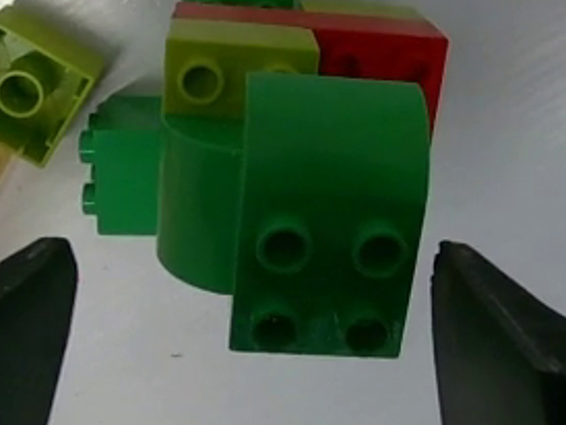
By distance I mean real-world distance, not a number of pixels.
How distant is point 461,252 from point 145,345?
17.0cm

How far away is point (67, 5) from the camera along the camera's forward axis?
0.752ft

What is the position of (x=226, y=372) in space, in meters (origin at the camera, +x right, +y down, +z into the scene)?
(-0.020, 0.056, 0.288)

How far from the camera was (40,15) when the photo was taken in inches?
9.05

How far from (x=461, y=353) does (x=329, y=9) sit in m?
0.122

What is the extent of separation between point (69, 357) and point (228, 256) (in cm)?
14.1

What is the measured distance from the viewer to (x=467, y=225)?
0.270 meters

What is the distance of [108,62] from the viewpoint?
0.237 m

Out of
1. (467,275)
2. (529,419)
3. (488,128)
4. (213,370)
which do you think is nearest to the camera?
(529,419)

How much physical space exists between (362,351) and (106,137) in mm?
103

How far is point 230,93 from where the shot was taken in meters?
0.164

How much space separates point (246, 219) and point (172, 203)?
0.035m

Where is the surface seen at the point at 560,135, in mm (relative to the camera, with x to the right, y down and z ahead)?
(88, -25, 258)

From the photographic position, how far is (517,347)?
9.3cm

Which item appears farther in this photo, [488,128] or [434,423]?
[434,423]

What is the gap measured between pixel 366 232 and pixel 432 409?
0.604 feet

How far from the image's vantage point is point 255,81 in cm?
14.3

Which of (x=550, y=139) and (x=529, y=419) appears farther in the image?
(x=550, y=139)

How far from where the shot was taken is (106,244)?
0.263 metres

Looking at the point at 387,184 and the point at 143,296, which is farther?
the point at 143,296

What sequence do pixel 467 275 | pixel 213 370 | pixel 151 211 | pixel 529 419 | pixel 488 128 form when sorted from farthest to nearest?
pixel 213 370 > pixel 488 128 > pixel 151 211 > pixel 467 275 > pixel 529 419

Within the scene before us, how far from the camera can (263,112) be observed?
13.8cm

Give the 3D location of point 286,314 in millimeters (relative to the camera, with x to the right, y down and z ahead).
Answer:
(0, 17, 140)
